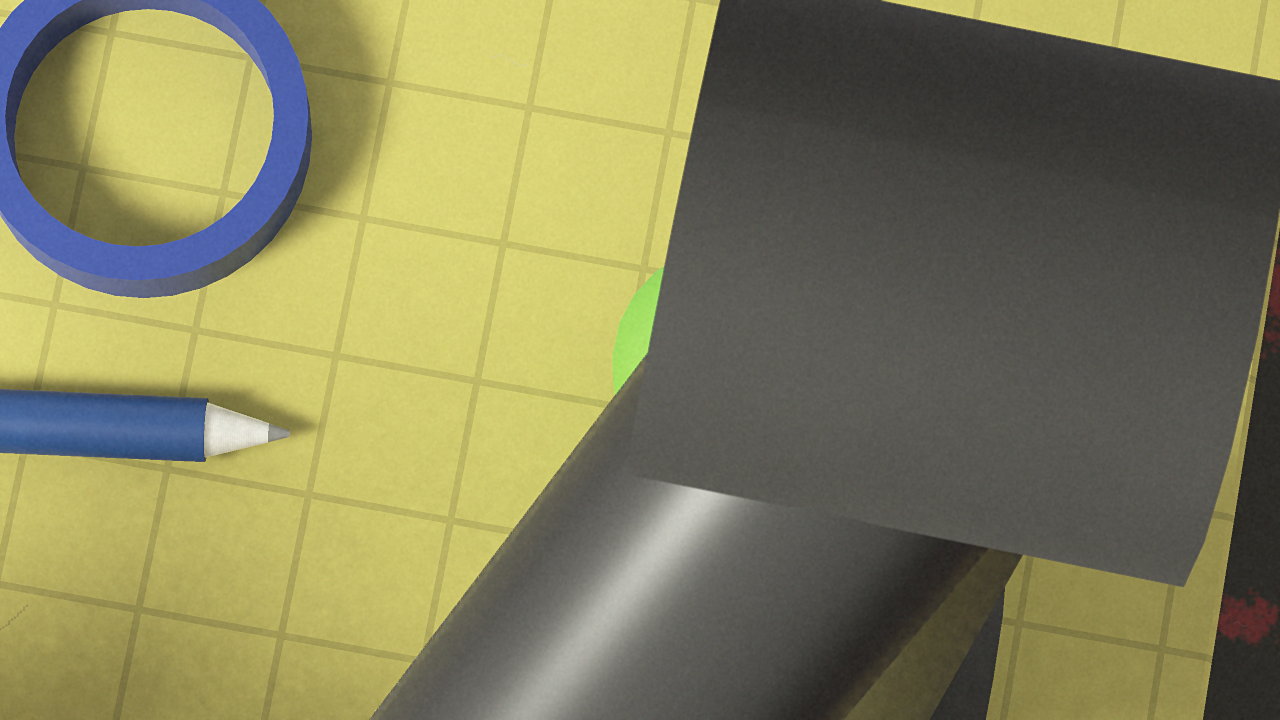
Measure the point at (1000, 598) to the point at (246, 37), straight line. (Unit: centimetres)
around 29 cm
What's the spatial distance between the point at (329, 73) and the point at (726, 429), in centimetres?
around 63 cm
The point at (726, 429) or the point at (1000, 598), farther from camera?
the point at (1000, 598)
